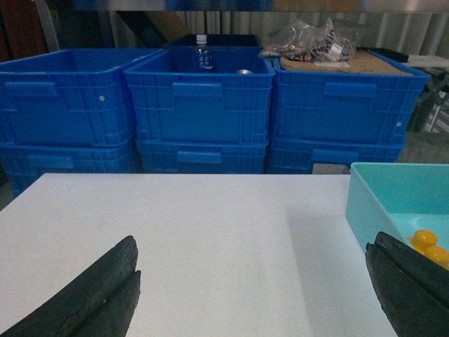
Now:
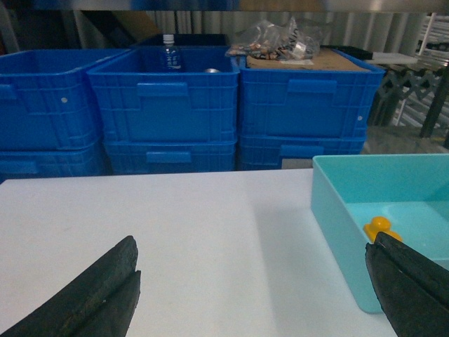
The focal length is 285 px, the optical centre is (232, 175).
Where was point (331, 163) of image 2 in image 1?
[370, 171]
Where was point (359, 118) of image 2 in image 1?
[398, 124]
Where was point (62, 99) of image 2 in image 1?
[100, 97]
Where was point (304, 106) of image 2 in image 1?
[339, 110]
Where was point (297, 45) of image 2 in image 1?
[333, 47]
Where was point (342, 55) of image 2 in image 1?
[379, 58]
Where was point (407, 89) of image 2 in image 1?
[444, 94]
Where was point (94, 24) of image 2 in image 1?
[127, 24]
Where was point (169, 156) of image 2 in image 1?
[199, 157]
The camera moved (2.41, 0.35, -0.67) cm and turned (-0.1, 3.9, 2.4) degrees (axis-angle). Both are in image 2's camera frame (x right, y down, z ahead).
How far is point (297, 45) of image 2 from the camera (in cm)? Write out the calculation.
Same point in image 1: (333, 47)
Lens distortion: small
With the camera's turn undone = (333, 47) rotated by (0.1, -3.9, -2.4) degrees = (306, 45)
Disparity in x = 306 − 297 = 9 px, too small to triangulate
Estimated depth ≈ 79.7 cm
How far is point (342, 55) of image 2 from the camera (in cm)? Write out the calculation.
Same point in image 1: (379, 58)
Lens distortion: small
With the camera's turn undone = (379, 58) rotated by (0.1, -3.9, -2.4) degrees = (351, 56)
Disparity in x = 351 − 342 = 9 px, too small to triangulate
Estimated depth ≈ 85.9 cm
